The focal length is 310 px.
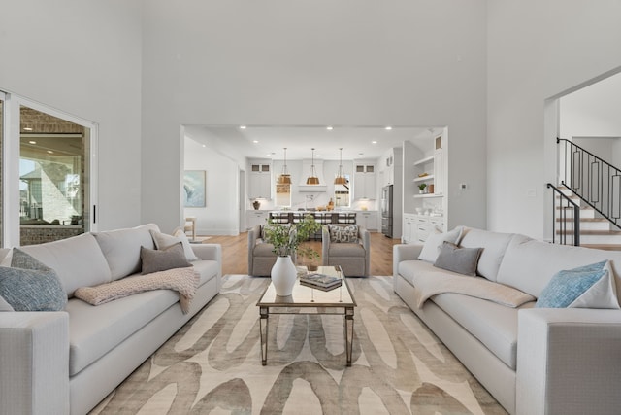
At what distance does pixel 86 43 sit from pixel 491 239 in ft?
17.3

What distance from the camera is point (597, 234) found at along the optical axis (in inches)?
174

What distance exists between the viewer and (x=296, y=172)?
1180 cm

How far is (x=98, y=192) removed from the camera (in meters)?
4.27

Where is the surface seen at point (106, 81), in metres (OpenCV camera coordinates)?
(-2.85, -1.76, 4.34)

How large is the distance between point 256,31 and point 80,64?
2625 millimetres

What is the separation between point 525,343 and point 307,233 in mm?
1828

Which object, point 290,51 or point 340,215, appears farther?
point 340,215

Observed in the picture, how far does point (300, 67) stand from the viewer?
516 cm

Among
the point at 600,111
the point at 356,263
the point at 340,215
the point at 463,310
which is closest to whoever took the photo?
the point at 463,310

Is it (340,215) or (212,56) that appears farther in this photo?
(340,215)

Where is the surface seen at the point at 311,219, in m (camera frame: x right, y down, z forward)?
(0.01, 0.11, 3.02)

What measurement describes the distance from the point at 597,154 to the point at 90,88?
29.8 feet

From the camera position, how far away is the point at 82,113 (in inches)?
154

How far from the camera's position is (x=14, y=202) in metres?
3.04

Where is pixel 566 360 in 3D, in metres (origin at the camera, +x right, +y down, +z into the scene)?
(1.22, 0.72, 1.48)

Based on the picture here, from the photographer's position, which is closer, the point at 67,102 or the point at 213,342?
the point at 213,342

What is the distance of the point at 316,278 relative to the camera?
9.59ft

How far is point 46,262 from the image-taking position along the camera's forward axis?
2.19 m

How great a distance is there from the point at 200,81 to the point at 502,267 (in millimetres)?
4995

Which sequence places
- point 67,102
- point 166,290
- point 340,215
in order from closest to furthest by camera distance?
1. point 166,290
2. point 67,102
3. point 340,215

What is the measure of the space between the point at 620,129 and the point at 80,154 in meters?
9.23

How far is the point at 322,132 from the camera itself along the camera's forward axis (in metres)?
7.39
